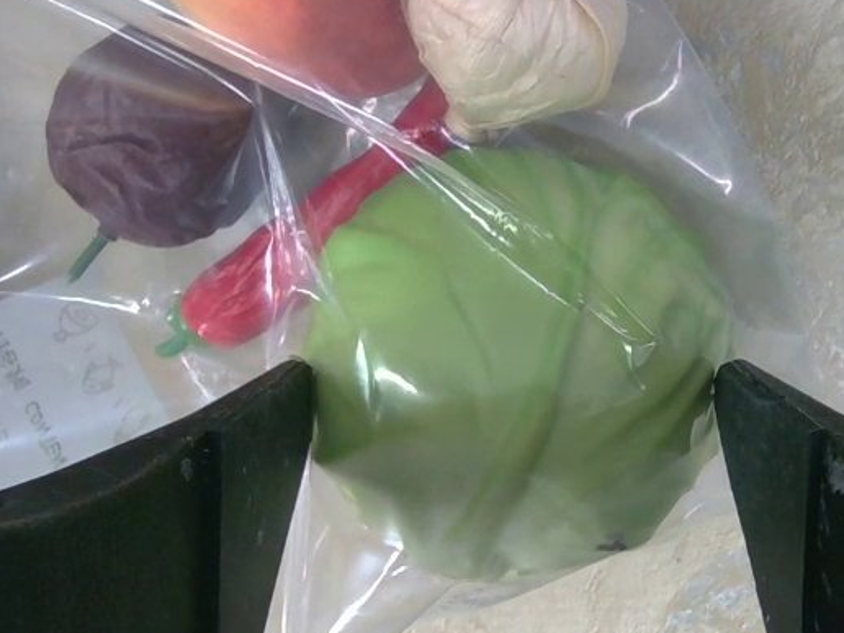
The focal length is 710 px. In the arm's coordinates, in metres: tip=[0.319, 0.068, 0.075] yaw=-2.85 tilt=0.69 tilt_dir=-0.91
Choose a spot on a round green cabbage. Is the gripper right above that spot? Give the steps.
Round green cabbage: pixel (520, 341)
Going straight down, the gripper lands at: (514, 375)
Error right in the image ~ 0.004 m
Error up in the image ~ 0.011 m
Image right, in the arm's axes = (cos(yaw), sin(yaw)) = (cos(-2.85), sin(-2.85)) = (-0.958, -0.287)
Image up, in the arm's axes = (-sin(yaw), cos(yaw)) = (0.287, -0.958)
Move = error right * image right + error up * image up = 0.004 * (-0.958, -0.287) + 0.011 * (0.287, -0.958) = (-0.001, -0.012) m
Goal = tip + move = (0.319, 0.068) + (-0.001, -0.012) = (0.318, 0.056) m
Length of the move = sqrt((-0.001)**2 + (-0.012)**2) = 0.012 m
Lined up (within 0.02 m)? 0.012 < 0.02, so yes
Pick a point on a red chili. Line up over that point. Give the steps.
Red chili: pixel (236, 298)
Going straight down, the gripper lands at: (514, 375)
Error right in the image ~ -0.098 m
Error up in the image ~ 0.000 m
Image right, in the arm's axes = (cos(yaw), sin(yaw)) = (cos(-2.85), sin(-2.85)) = (-0.958, -0.287)
Image up, in the arm's axes = (-sin(yaw), cos(yaw)) = (0.287, -0.958)
Move = error right * image right + error up * image up = -0.098 * (-0.958, -0.287) + 0.000 * (0.287, -0.958) = (0.094, 0.028) m
Goal = tip + move = (0.319, 0.068) + (0.094, 0.028) = (0.413, 0.096) m
Length of the move = sqrt(0.094**2 + 0.028**2) = 0.098 m
Lined up before the move (within 0.02 m)? 0.098 >= 0.02, so no
